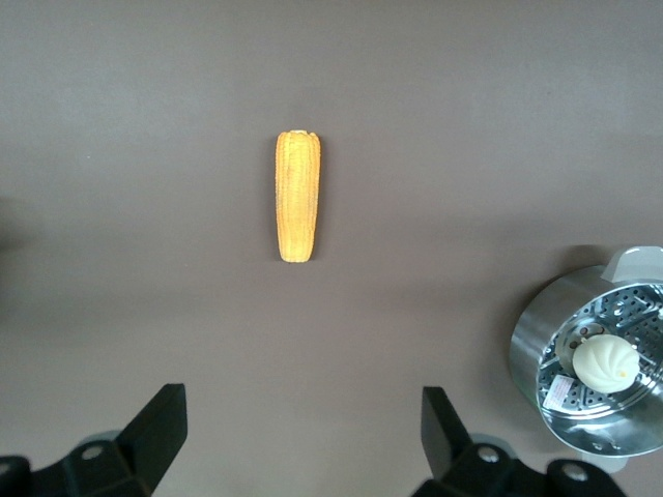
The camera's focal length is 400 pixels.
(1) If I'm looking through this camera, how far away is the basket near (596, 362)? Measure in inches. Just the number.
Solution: 20.8
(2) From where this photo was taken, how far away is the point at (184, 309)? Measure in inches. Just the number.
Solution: 21.0
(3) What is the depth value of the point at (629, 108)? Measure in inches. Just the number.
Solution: 19.2
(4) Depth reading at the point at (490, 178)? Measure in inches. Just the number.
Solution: 19.8
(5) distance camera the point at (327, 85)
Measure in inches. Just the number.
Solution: 18.5
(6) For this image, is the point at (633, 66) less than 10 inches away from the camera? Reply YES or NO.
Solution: NO
